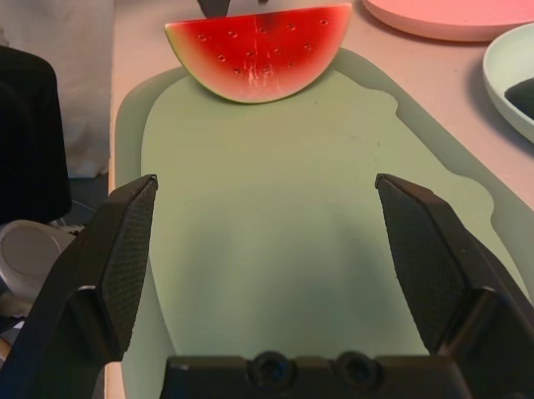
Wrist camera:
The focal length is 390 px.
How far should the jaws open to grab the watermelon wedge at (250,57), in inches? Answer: 2.5
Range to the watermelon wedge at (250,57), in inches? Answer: 11.5
